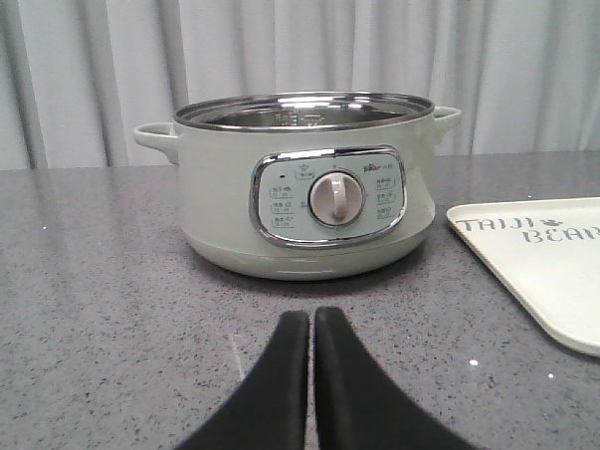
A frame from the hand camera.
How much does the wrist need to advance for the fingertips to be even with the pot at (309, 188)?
The along-axis distance from the fingertips to the pot at (309, 188) works out to 0.238m.

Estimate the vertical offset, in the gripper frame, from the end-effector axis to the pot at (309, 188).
The gripper's vertical error to the pot at (309, 188), expressed in its own frame, is 0.039m down.

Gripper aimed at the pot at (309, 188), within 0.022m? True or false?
false

